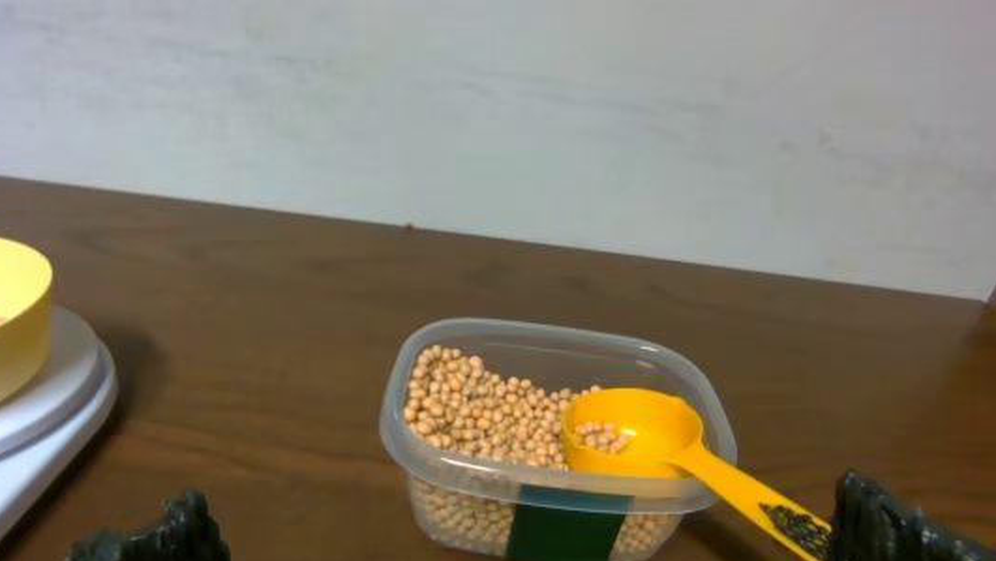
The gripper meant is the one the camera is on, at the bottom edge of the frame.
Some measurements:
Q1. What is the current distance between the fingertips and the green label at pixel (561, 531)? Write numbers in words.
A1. Eighteen centimetres.

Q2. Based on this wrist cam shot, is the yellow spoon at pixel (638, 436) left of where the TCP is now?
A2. No.

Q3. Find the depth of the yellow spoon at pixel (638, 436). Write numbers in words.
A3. Thirty-one centimetres.

